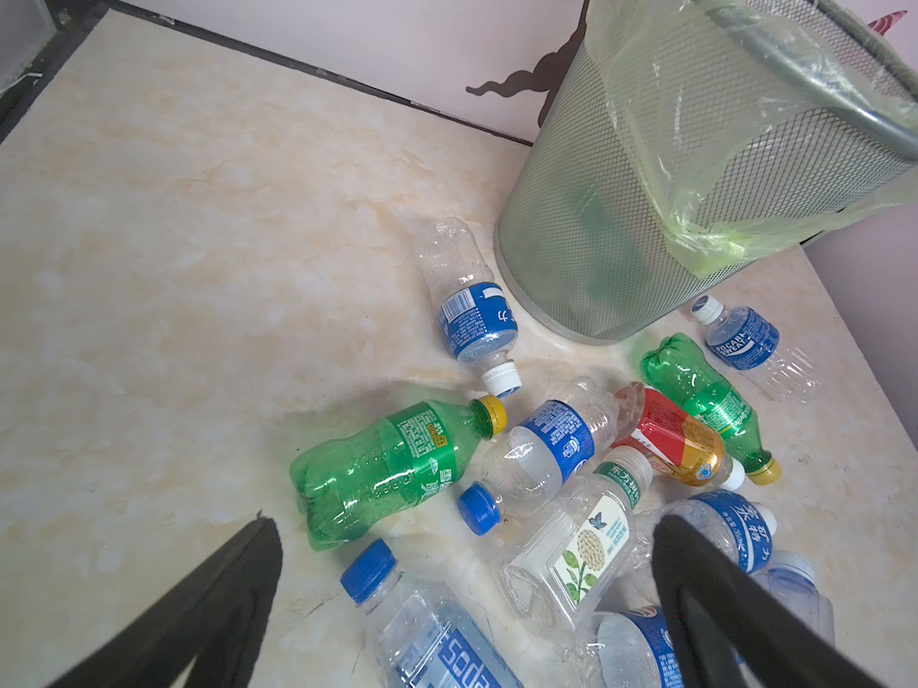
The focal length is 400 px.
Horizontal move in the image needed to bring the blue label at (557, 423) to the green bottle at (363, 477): left.
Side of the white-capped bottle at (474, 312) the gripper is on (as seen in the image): left
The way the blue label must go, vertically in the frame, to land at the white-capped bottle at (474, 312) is up.
